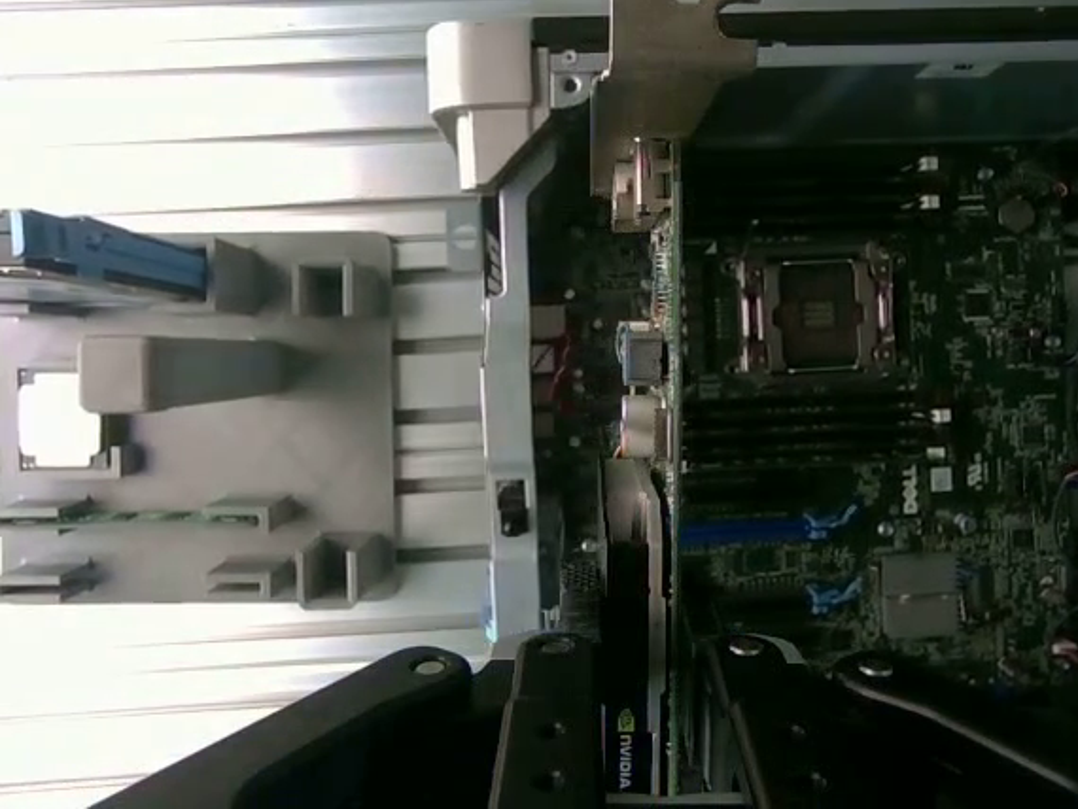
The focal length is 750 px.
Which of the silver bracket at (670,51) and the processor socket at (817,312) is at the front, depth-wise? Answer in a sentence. Of the silver bracket at (670,51) and the processor socket at (817,312), the lower depth value goes to the silver bracket.
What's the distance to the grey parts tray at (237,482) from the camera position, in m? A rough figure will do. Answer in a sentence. The grey parts tray at (237,482) appears at a camera distance of 0.41 m.
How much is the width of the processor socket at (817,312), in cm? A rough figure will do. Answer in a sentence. For the processor socket at (817,312), the width is 8 cm.
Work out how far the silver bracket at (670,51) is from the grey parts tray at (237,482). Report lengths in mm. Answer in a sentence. Taking depth into account, the silver bracket at (670,51) and the grey parts tray at (237,482) are 385 mm apart.
